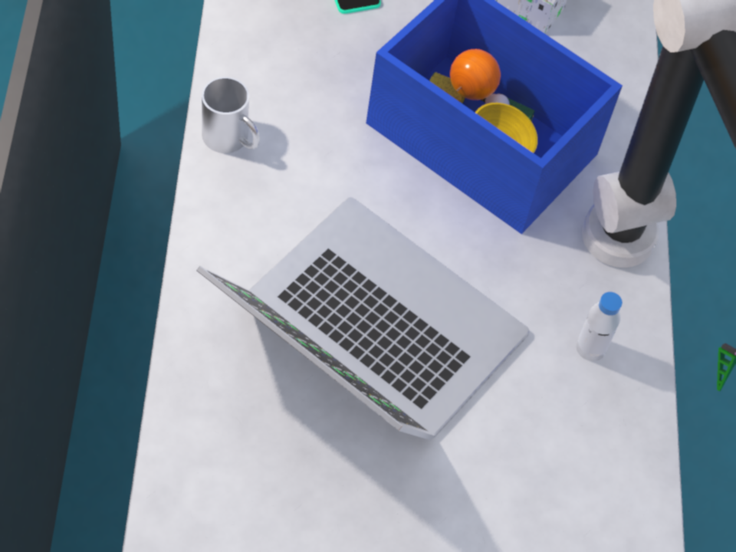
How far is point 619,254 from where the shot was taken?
7.432 feet

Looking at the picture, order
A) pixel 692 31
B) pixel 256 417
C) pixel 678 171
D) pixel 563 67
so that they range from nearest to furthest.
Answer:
pixel 692 31, pixel 256 417, pixel 563 67, pixel 678 171

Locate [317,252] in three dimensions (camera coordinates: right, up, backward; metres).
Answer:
(-0.072, 0.034, -2.246)

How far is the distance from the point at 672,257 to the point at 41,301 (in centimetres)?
137.4

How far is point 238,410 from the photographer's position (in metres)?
2.12

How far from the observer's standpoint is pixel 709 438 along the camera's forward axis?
295.1cm

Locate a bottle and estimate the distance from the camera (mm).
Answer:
[599,327], 2130 mm

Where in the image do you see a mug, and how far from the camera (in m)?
(227, 116), 2.260 m

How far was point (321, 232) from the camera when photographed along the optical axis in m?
2.27

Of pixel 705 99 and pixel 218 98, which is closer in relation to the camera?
pixel 218 98

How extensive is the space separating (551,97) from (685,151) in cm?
102.2

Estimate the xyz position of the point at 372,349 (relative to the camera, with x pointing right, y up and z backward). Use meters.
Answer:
(0.006, -0.102, -2.170)

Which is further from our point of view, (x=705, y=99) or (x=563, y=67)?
(x=705, y=99)

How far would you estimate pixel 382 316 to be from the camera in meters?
2.20

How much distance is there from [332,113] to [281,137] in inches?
3.63

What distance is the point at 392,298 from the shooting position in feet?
7.27

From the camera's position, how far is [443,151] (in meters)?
2.30

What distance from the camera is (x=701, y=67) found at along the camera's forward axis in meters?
1.92

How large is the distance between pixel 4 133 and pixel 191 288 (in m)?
0.36
